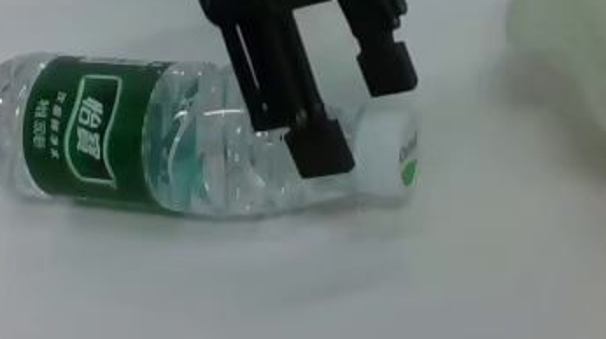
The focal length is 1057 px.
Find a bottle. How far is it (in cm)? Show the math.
Location: (186, 135)
Endpoints: (187, 215), (201, 62)
Apparent size = √((201 − 187)² + (215 − 62)²) = 154 px
Real size ≈ 6.0 cm
Depth = focal length × real size / apparent size = 1057 × 6.0 / 154 = 41.2 cm
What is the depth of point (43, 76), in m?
0.43
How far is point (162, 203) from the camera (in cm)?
41.2
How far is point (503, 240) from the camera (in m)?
0.39
